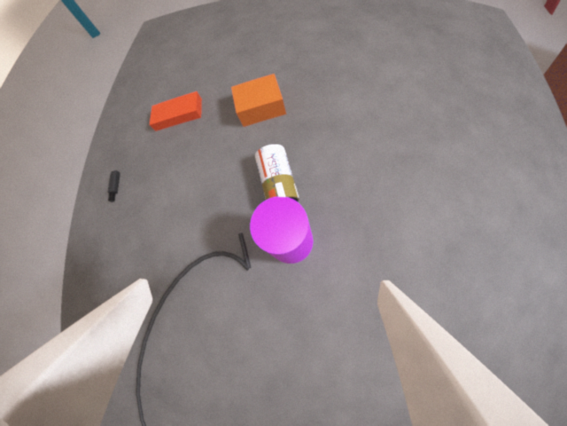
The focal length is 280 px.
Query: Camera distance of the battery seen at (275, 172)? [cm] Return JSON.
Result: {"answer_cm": 28}
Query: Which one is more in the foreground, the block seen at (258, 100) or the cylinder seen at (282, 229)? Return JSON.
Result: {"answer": "cylinder"}
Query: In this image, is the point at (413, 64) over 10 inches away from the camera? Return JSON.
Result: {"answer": true}
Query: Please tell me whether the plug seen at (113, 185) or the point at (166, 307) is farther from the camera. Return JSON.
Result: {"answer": "plug seen at (113, 185)"}
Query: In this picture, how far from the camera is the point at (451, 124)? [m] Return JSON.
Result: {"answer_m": 0.30}
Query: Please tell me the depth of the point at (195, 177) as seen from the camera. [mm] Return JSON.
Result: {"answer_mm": 329}
